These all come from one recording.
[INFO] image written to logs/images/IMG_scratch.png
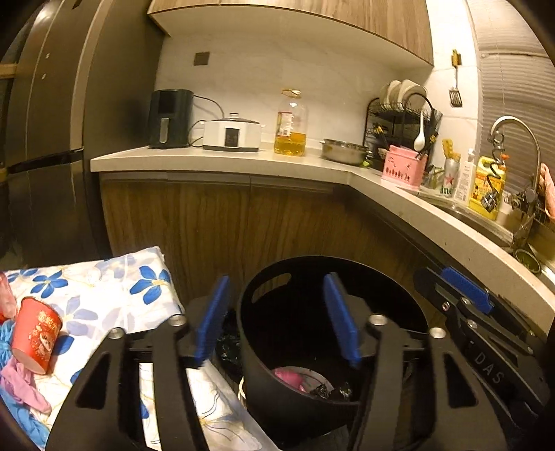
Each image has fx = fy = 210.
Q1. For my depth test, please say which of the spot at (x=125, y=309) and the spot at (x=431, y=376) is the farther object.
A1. The spot at (x=125, y=309)

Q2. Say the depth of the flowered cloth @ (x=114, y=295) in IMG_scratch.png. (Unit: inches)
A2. 10.5 inches

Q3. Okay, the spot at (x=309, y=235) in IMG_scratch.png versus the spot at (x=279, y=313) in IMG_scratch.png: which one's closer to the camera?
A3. The spot at (x=279, y=313) in IMG_scratch.png

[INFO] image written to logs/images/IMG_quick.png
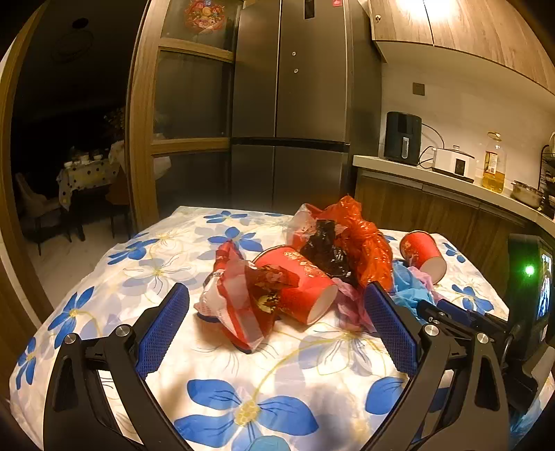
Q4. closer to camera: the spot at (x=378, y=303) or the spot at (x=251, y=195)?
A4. The spot at (x=378, y=303)

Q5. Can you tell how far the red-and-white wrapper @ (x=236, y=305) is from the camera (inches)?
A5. 6.4 inches

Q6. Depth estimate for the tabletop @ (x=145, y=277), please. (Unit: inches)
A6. 9.6 inches

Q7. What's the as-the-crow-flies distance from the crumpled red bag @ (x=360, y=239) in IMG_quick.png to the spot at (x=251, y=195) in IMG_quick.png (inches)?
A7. 39.9 inches

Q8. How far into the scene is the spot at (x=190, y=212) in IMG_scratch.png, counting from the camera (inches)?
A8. 28.1 inches

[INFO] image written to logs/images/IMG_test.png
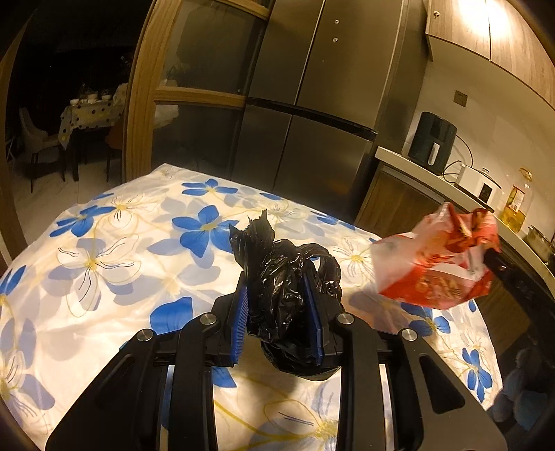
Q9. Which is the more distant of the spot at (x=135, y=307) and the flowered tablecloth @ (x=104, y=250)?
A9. The flowered tablecloth @ (x=104, y=250)

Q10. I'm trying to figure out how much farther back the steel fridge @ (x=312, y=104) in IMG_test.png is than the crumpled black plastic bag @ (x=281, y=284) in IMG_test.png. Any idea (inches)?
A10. 26.0 inches

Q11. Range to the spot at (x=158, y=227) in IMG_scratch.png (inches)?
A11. 28.4 inches

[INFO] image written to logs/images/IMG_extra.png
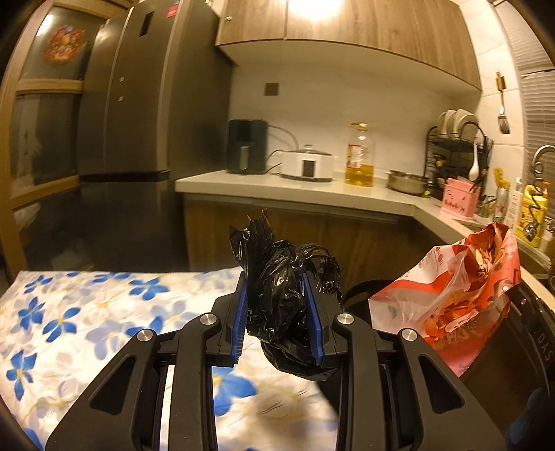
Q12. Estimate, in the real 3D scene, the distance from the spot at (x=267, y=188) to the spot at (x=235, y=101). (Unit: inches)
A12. 32.6 inches

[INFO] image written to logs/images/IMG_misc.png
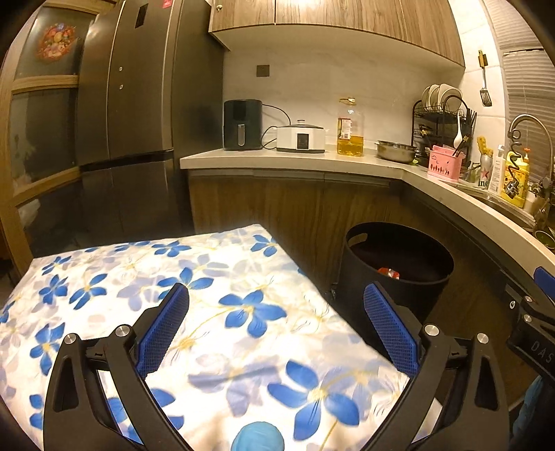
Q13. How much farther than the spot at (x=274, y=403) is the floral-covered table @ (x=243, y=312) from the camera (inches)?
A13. 5.0 inches

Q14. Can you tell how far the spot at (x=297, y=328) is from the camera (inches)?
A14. 11.0 inches

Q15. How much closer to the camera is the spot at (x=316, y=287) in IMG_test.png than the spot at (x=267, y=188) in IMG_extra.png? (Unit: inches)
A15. 27.3 inches

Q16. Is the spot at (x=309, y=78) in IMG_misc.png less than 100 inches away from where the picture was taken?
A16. Yes

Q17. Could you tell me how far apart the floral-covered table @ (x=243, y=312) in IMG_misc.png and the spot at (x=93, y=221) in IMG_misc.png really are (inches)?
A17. 49.4 inches

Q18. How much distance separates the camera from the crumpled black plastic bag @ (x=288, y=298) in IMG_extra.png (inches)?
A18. 3.9 inches

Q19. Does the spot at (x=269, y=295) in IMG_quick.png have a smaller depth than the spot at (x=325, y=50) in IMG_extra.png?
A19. Yes

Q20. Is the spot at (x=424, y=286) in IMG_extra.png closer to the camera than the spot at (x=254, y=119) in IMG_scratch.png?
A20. Yes

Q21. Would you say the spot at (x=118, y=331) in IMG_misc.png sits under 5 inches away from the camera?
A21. Yes

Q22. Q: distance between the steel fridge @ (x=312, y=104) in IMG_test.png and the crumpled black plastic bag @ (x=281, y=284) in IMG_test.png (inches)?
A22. 33.7 inches

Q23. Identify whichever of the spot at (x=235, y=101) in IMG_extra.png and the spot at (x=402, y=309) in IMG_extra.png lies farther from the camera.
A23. The spot at (x=235, y=101) in IMG_extra.png

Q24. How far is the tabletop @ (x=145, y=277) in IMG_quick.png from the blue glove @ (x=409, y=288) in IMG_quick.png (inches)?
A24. 13.1 inches

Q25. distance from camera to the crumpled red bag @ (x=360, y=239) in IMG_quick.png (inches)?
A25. 9.5 inches

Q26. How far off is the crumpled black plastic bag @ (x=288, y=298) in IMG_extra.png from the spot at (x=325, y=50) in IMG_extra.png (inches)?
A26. 48.3 inches

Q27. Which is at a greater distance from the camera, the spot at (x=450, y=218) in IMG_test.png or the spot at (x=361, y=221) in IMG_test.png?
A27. The spot at (x=361, y=221) in IMG_test.png

